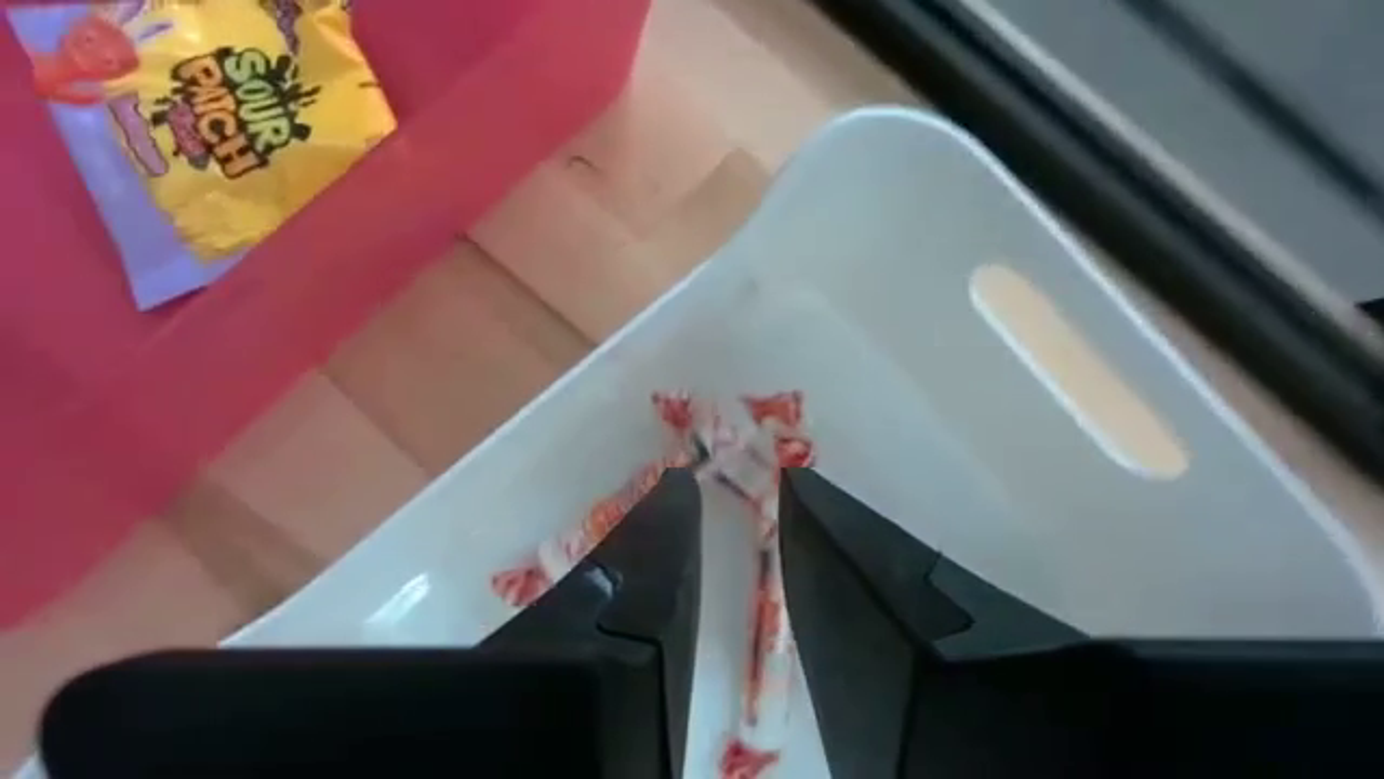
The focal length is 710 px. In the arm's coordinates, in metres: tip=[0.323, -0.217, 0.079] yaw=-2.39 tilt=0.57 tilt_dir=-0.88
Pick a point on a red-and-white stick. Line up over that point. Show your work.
Red-and-white stick: at (757, 617)
Where the gripper would land: (719, 518)
Error right in the image ≈ 0.009 m
Error up in the image ≈ -0.024 m
Image right, in the arm's axes = (cos(yaw), sin(yaw)) = (cos(-2.39), sin(-2.39)) = (-0.731, -0.683)
Image up, in the arm's axes = (-sin(yaw), cos(yaw)) = (0.683, -0.731)
Move = error right × image right + error up × image up = 0.009 × (-0.731, -0.683) + (-0.024) × (0.683, -0.731) = (-0.023, 0.011) m
Target = tip + move = (0.323, -0.217) + (-0.023, 0.011) = (0.300, -0.206) m
Length of the move = √((-0.023)² + 0.011²) = 0.025 m
Lined up to begin with (within 0.02 m)? 0.025 ≥ 0.02, so no
